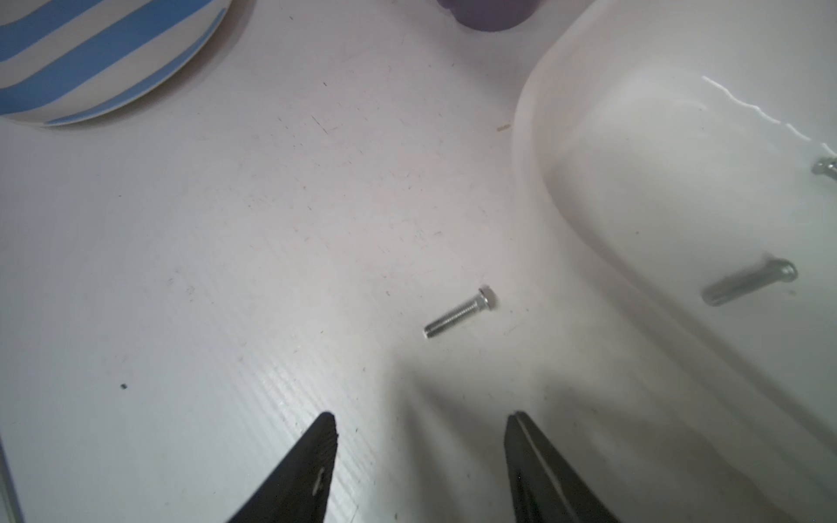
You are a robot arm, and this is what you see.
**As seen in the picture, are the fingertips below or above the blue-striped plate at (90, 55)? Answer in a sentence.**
The fingertips appear below the blue-striped plate at (90, 55) in the picture.

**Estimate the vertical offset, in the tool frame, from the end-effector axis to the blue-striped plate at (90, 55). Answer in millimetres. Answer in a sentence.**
In the tool frame, the vertical correction needed to align with the blue-striped plate at (90, 55) is 114 mm up.

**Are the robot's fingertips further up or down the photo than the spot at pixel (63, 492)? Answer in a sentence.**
In the photo, the robot's fingertips appear further up.

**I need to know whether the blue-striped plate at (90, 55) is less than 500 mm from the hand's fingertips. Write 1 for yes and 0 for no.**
1

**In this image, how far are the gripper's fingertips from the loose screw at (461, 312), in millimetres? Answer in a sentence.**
The gap between the jaw tips and the loose screw at (461, 312) is about 52 mm.

